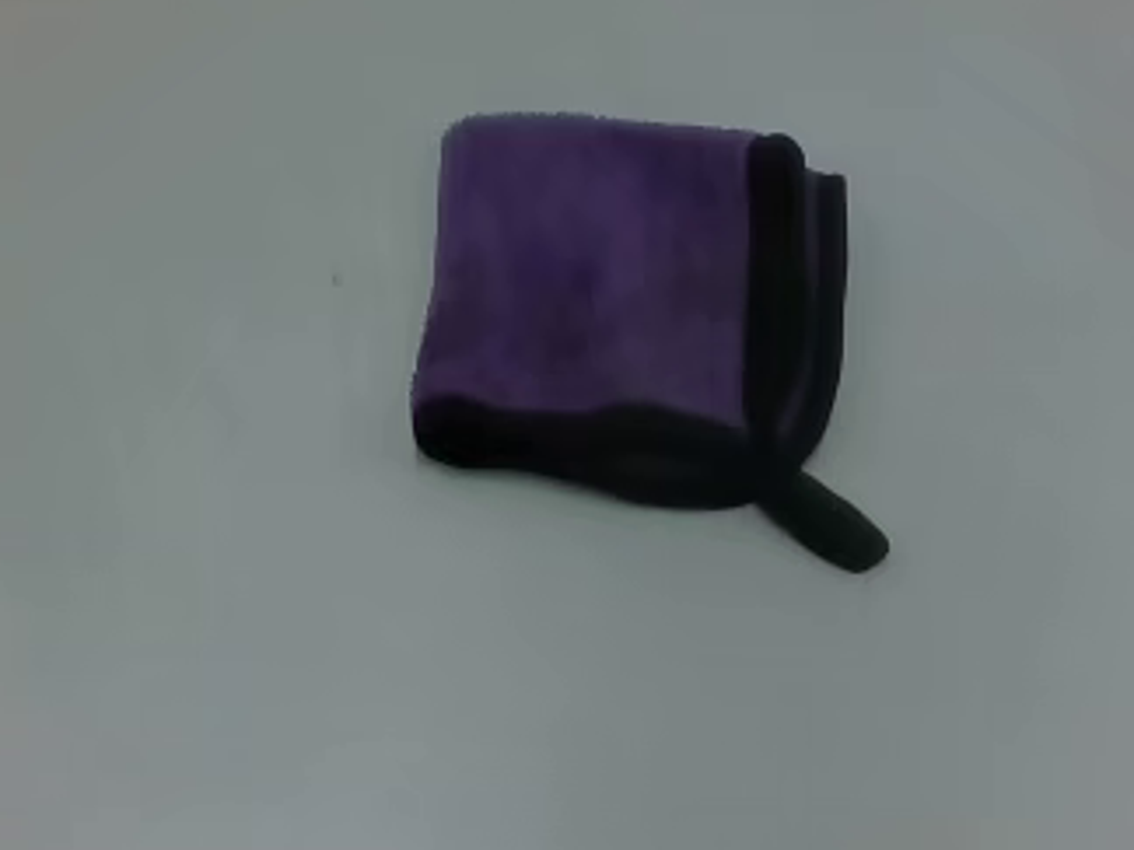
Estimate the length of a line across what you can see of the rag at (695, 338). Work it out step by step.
Physical size: about 11.2 cm
Opposite edges: (428, 305), (842, 356)
Apparent size = sqrt((842 - 428)^2 + (356 - 305)^2) = 417 px
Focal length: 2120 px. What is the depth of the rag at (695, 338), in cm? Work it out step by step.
Depth = focal length * physical size / apparent size = 2120 * 11.2 / 417 = 56.9 cm
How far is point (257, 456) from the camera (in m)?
0.56
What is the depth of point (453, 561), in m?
0.55
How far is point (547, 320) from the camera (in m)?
0.57
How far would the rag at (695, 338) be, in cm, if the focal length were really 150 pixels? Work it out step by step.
Depth = focal length * physical size / apparent size = 150 * 11.2 / 417 = 4.0 cm
